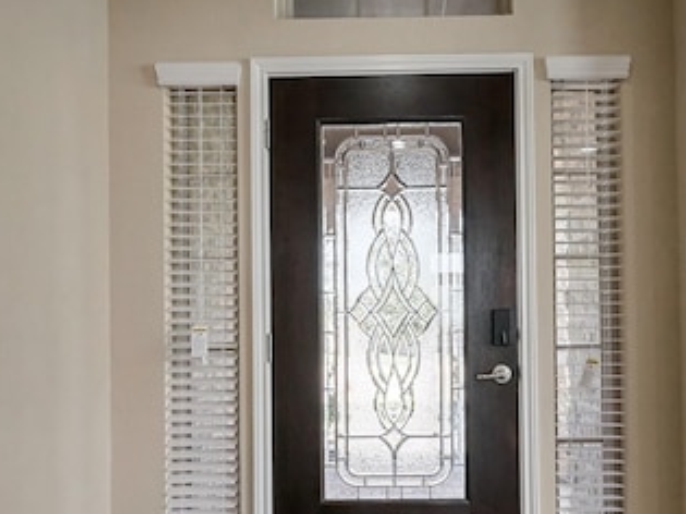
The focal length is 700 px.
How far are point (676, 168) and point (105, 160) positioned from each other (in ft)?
7.03

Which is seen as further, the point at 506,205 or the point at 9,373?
the point at 506,205

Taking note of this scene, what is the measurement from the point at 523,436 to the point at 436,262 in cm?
73

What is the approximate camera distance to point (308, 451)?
2600 millimetres

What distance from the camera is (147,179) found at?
2699 millimetres

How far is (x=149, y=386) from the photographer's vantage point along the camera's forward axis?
2644mm

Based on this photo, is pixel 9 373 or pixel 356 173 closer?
pixel 9 373

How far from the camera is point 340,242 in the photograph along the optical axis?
2.67 meters

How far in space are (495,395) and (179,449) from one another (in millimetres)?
1206

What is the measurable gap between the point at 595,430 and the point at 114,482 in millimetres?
1821

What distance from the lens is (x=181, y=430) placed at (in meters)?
2.64

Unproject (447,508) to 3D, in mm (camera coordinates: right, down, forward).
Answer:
(392, 940, 2548)

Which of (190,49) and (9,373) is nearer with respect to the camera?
(9,373)

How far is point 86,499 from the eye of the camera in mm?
2428

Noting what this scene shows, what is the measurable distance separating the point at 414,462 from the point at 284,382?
22.8 inches

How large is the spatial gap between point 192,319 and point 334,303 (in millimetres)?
542

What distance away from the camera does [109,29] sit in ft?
8.98

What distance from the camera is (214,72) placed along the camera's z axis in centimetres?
269

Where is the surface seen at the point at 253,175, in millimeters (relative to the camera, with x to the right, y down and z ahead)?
(-333, -305, 2662)

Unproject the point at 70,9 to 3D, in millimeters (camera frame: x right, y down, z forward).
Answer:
(-915, -832, 2434)

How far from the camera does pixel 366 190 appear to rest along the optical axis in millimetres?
2670
